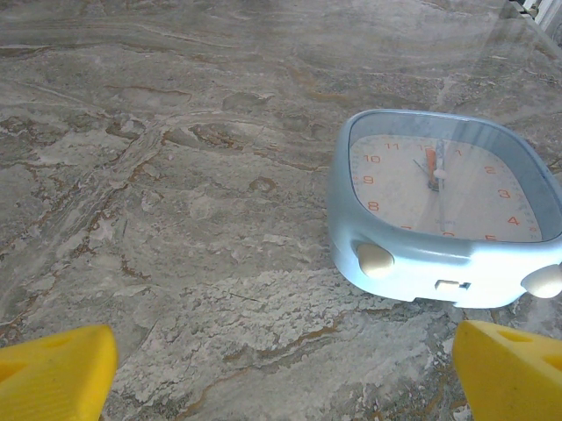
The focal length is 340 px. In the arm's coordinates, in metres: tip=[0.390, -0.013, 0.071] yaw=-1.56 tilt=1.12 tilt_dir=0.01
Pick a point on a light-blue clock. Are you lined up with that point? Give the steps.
Light-blue clock: pixel (445, 205)
Where the gripper would land if it went straight down: (287, 384)
Offset right in the image ≈ 0.066 m
Offset up in the image ≈ 0.056 m
Image right, in the arm's axes = (cos(yaw), sin(yaw)) = (cos(-1.56), sin(-1.56)) = (0.011, -1.000)
Image up, in the arm's axes = (-sin(yaw), cos(yaw)) = (1.000, 0.011)
Move = offset right × image right + offset up × image up = 0.066 × (0.011, -1.000) + 0.056 × (1.000, 0.011) = (0.057, -0.065) m
Target = tip + move = (0.390, -0.013) + (0.057, -0.065) = (0.447, -0.078) m
Distance to move = √(0.057² + (-0.065)²) = 0.086 m
Lined up (within 0.02 m)? 0.086 ≥ 0.02, so no
